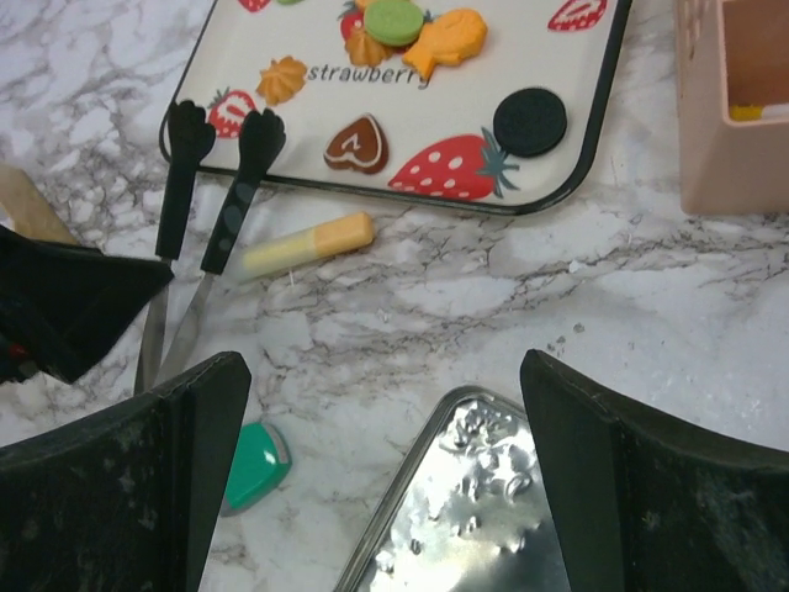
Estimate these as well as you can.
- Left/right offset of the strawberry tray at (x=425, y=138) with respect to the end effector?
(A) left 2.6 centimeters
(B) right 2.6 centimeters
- (B) right 2.6 centimeters
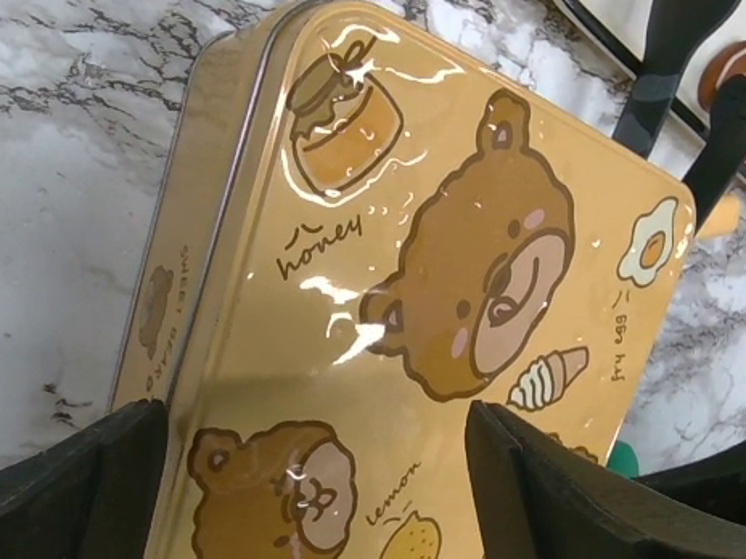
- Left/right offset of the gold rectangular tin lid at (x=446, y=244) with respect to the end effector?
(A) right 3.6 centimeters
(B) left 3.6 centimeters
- (A) right 3.6 centimeters
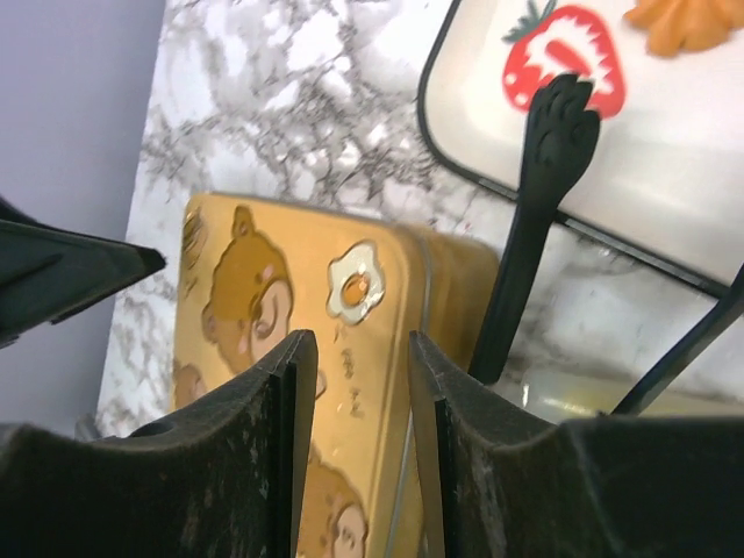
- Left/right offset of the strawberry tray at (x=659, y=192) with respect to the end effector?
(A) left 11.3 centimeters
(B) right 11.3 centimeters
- (B) right 11.3 centimeters
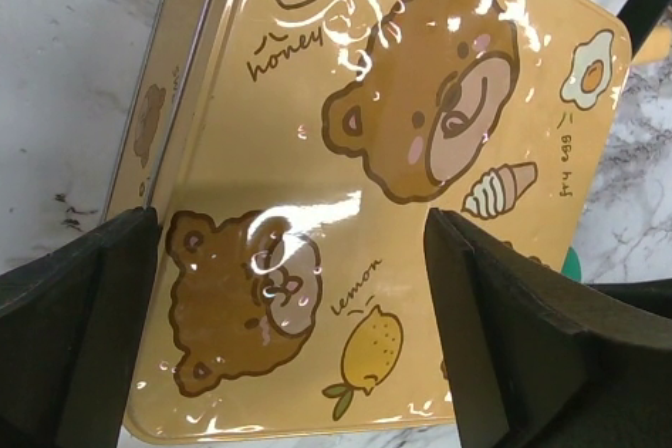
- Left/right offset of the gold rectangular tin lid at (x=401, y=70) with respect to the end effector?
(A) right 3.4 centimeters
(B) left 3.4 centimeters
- (A) right 3.4 centimeters
